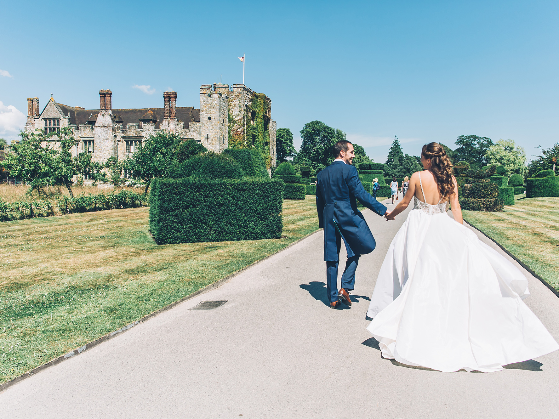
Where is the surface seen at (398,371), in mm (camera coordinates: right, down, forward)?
(1118, 1525, 3508)

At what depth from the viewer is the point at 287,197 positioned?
3449 cm

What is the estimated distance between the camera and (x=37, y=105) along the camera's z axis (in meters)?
55.4

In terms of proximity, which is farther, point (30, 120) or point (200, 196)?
point (30, 120)

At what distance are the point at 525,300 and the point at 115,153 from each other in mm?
52893

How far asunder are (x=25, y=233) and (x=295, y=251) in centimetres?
1093

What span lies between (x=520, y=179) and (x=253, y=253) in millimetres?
50035

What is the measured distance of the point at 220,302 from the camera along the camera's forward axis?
5775 millimetres

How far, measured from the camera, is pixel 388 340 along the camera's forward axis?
3815mm

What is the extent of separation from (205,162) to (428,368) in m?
10.0

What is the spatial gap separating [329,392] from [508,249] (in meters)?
8.87

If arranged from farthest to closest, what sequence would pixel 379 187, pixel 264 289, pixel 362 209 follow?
pixel 379 187
pixel 362 209
pixel 264 289

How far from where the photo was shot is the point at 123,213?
72.7 ft

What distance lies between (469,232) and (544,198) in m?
34.5

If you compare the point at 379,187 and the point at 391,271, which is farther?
the point at 379,187

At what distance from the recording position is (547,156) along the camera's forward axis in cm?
4924

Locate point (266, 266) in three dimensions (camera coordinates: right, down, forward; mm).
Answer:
(-290, 1253, 8250)

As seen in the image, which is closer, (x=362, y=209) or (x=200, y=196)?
(x=200, y=196)

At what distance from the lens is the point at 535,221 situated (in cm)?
1734

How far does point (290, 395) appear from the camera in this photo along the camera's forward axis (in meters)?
3.09

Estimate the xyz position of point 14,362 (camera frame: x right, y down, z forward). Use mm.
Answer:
(-2717, 1564, 3897)

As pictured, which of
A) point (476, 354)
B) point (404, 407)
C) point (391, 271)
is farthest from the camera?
point (391, 271)

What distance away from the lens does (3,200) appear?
19.2 metres
